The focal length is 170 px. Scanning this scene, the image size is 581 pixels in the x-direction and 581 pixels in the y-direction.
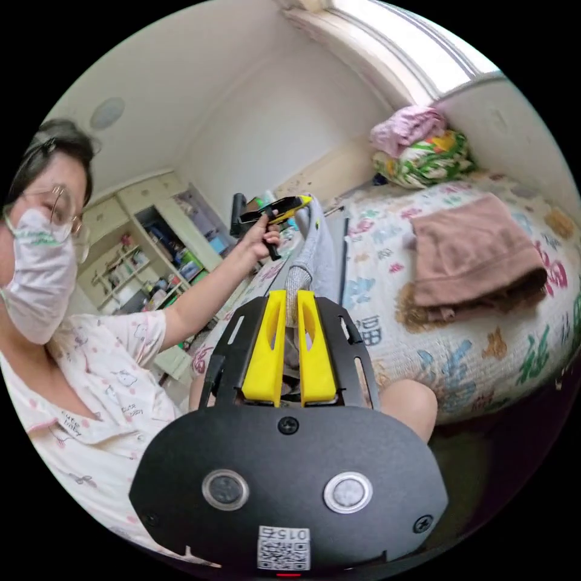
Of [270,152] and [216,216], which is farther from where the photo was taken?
[216,216]

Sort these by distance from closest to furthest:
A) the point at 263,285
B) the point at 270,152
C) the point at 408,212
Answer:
the point at 408,212, the point at 263,285, the point at 270,152

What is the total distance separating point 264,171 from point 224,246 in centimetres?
174.2

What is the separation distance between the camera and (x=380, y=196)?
47.02 inches

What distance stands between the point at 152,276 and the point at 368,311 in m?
3.34

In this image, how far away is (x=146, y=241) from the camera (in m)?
2.07

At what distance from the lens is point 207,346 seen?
88.5cm

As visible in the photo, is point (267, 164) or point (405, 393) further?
point (267, 164)

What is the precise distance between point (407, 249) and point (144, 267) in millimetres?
3495

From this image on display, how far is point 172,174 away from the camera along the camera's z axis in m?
2.37

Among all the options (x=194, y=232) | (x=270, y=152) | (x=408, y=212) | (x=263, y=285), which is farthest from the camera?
(x=194, y=232)

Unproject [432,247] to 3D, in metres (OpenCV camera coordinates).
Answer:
(0.363, -0.125, 0.336)

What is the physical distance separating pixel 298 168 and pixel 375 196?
133.7 centimetres

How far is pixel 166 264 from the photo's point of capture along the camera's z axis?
2.29 meters

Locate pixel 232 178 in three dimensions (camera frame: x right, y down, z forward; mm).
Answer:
(-967, -1956, 2346)

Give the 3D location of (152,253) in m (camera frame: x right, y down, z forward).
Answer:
(-2.273, -0.702, 2.209)

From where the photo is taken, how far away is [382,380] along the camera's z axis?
0.29 m

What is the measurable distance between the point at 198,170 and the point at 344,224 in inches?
118.61

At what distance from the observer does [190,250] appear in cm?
257.9

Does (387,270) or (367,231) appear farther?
(367,231)

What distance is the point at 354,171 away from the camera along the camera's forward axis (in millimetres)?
1757

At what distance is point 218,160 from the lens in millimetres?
2143

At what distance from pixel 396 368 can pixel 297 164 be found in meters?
2.59
